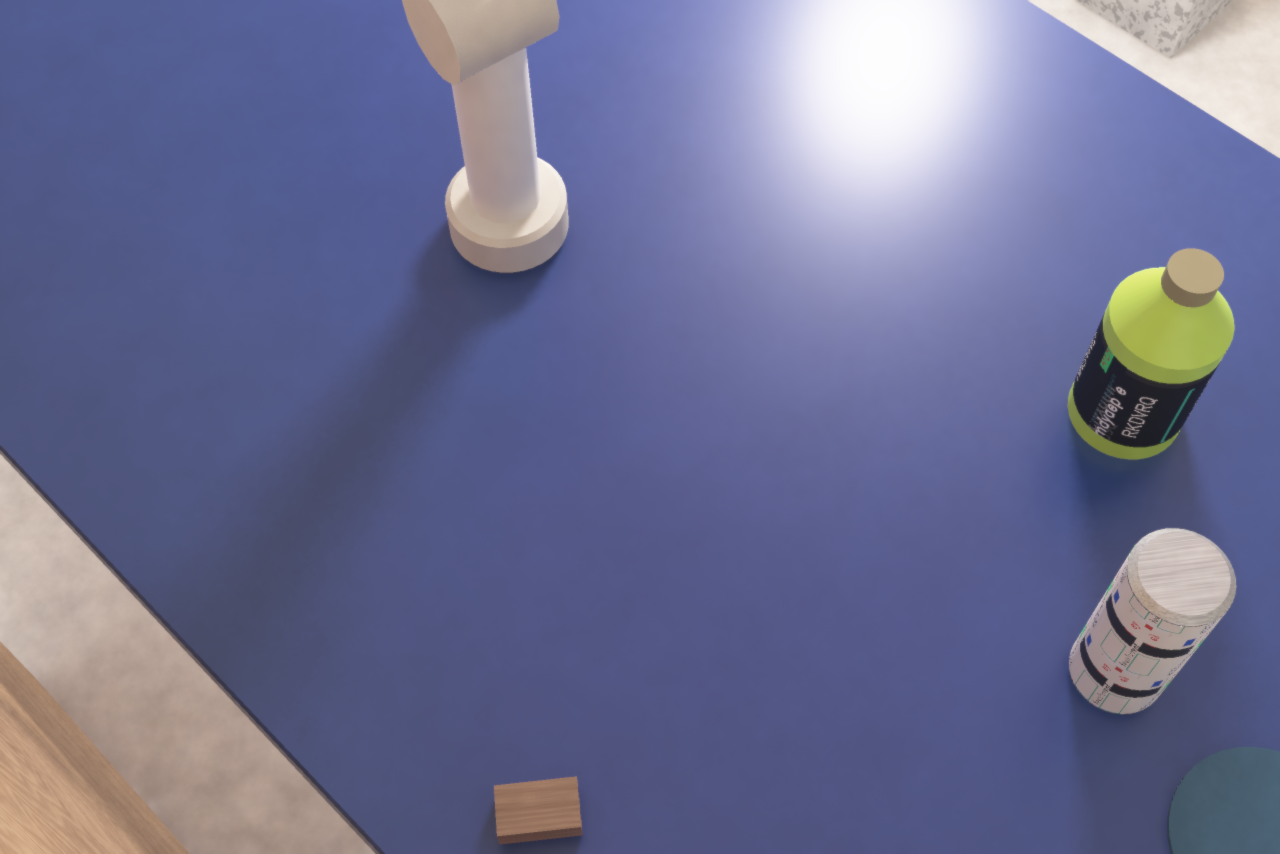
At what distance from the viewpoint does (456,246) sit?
1.025 m

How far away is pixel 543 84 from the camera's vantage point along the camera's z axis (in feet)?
3.626

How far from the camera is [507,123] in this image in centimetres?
92.1

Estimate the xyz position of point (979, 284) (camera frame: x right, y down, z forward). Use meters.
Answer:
(0.222, -0.093, 1.015)

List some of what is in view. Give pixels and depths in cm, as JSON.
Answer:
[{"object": "bottle", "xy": [1152, 356], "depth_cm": 86.1}, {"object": "can", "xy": [1151, 620], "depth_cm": 76.3}]

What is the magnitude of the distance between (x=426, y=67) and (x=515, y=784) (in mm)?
537

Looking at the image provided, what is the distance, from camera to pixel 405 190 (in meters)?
1.058

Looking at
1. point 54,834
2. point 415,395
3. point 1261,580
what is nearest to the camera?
point 54,834

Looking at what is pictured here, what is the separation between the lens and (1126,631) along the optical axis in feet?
2.585

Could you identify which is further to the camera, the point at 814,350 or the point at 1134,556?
the point at 814,350

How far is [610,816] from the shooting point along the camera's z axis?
0.842 m

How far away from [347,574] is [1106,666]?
1.416 feet

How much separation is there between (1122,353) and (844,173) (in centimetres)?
26.5

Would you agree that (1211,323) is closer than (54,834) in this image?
No

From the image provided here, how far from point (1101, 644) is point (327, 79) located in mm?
658

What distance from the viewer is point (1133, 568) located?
76.8cm

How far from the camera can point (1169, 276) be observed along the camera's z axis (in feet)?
2.746

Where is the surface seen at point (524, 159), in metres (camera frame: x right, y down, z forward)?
(-0.071, -0.165, 0.957)
